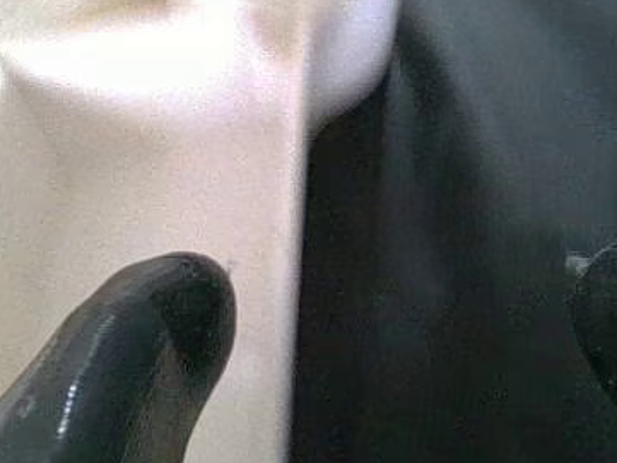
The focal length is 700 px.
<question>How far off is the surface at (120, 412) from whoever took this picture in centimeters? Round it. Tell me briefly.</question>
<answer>Estimated at 7 cm.</answer>
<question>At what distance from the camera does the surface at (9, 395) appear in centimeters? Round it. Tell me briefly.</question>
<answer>Somewhere near 7 cm.</answer>
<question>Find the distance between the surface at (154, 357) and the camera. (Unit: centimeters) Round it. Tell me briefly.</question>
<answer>Looks like 7 cm.</answer>
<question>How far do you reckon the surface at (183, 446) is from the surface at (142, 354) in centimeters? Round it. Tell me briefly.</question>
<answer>About 2 cm, straight-line.</answer>
